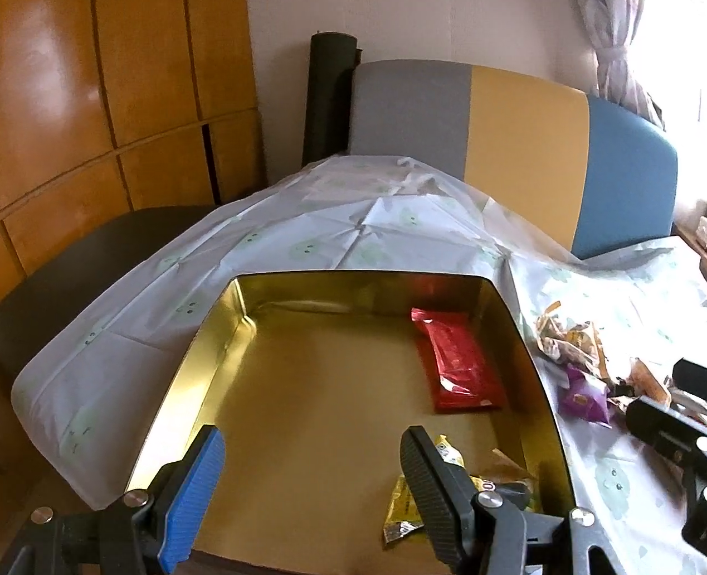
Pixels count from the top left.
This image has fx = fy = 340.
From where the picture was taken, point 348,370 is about 29.8 cm away.
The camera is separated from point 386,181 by 81.3 cm.
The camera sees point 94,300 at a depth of 40.0 cm.
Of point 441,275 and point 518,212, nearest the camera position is point 441,275.
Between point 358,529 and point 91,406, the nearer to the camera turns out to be point 358,529.
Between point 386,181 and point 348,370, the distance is 61.9 cm.
